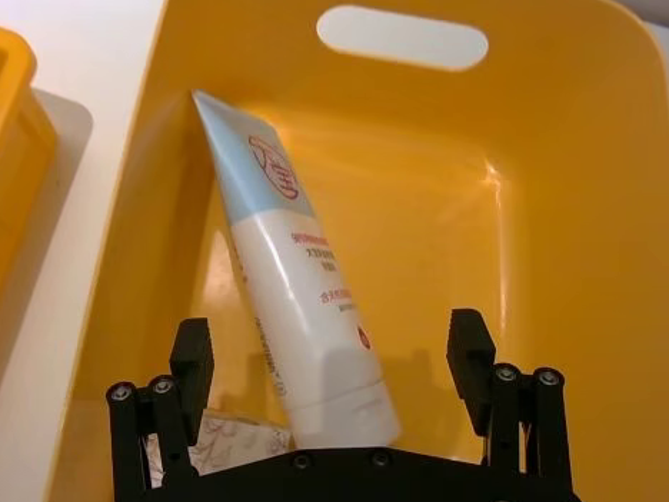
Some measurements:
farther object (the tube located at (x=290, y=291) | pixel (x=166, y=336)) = pixel (x=166, y=336)
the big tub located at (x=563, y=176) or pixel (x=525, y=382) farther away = the big tub located at (x=563, y=176)
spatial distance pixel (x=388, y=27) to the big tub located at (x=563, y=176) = 146 mm
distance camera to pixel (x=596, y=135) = 266 mm
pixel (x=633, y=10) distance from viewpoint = 401 mm
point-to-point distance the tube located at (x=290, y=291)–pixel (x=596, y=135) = 163 mm
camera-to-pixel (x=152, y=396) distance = 147 mm
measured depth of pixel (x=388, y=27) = 353 mm
